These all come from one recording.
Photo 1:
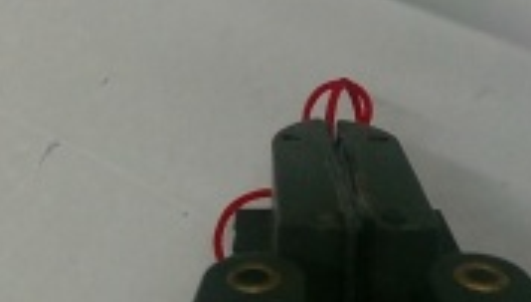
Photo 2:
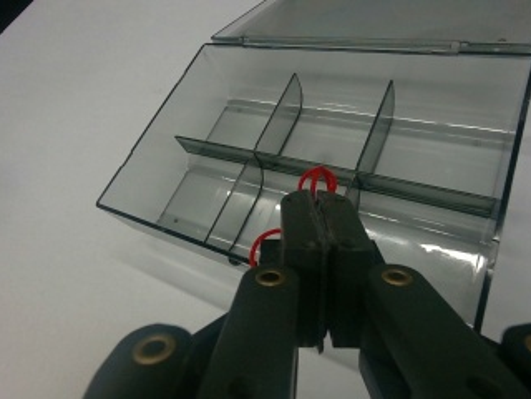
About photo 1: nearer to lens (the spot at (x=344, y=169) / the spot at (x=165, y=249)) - the spot at (x=344, y=169)
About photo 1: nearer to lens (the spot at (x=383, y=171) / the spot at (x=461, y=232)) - the spot at (x=383, y=171)
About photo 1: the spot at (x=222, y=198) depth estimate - 12.9 cm
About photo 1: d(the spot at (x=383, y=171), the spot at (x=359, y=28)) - 5.8 cm
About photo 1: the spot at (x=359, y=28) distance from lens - 13.7 cm
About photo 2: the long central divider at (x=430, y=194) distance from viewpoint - 15.9 cm
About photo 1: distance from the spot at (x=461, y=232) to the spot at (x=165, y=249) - 5.6 cm
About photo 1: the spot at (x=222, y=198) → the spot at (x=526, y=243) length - 5.7 cm
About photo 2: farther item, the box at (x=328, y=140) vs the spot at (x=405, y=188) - the box at (x=328, y=140)
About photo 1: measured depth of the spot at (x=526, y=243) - 11.7 cm
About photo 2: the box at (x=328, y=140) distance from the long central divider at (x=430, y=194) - 7.2 cm
